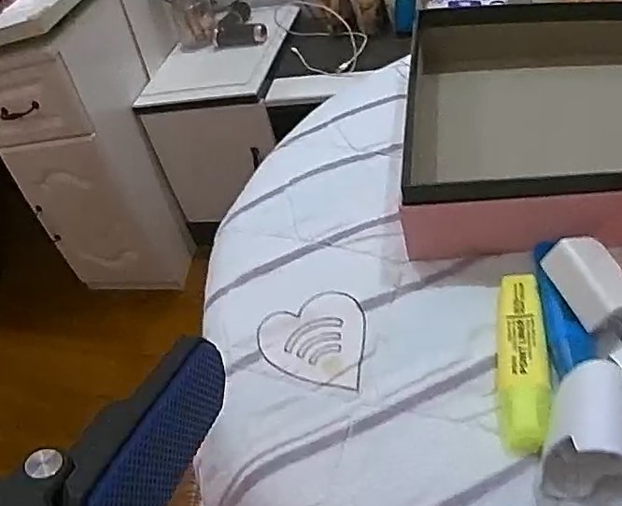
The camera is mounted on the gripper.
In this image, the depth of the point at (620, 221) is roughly 30.5 cm.
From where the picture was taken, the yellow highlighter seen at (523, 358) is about 27.6 cm away.
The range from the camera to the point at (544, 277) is 30.5 cm.
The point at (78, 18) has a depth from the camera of 97.6 cm.
